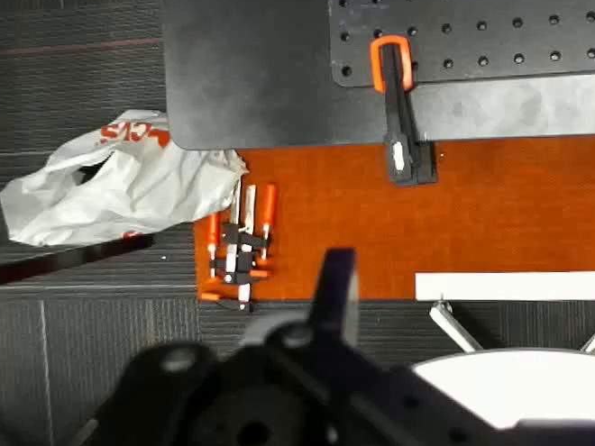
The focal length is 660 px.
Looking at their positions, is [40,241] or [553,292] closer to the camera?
[553,292]

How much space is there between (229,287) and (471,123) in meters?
0.93

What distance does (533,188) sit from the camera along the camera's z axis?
110.4cm

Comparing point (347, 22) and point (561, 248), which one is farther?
point (561, 248)

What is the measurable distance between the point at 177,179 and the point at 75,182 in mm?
181

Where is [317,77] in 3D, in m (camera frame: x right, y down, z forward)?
(0.016, -0.113, 0.516)

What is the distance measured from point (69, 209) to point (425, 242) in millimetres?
613

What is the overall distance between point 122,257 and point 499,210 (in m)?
0.78

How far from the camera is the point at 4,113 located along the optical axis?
1.53 meters

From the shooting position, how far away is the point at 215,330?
138.3 centimetres

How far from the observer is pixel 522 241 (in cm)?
112.0

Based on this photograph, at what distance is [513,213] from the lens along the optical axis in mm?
1120

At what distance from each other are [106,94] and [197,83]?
0.97 metres

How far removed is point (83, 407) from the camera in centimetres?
150.4

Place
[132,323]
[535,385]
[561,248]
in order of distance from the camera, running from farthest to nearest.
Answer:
[132,323]
[561,248]
[535,385]

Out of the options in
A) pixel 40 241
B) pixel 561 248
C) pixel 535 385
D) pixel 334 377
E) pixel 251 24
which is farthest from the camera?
pixel 40 241

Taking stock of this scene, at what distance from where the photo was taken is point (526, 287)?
1.13 meters

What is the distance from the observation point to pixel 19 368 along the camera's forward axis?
1.55m

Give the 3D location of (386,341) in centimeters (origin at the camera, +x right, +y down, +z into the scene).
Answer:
(17.4, 23.3, 129.1)

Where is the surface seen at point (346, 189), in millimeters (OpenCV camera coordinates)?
(91, -61, 1211)

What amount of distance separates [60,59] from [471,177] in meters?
0.91

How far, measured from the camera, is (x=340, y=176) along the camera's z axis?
3.971ft
